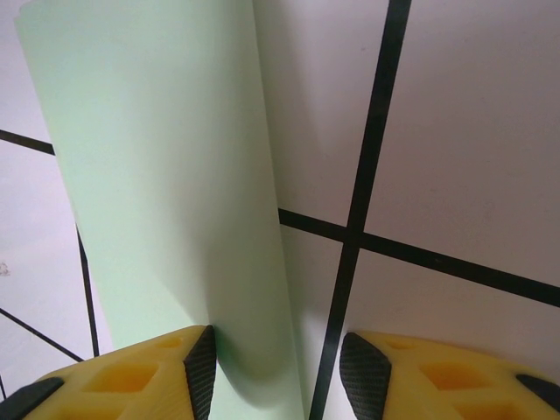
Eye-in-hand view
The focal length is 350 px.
[request] Which is the more distant of the spot at (313, 17) and the paper at (166, 175)?
[reply] the paper at (166, 175)
[request] Is the spot at (150, 350) at less than 0.05 metres from the camera? True or false?
[reply] false
[request] Between the spot at (56, 405) and the spot at (73, 315), which is at greater depth?
[reply] the spot at (73, 315)
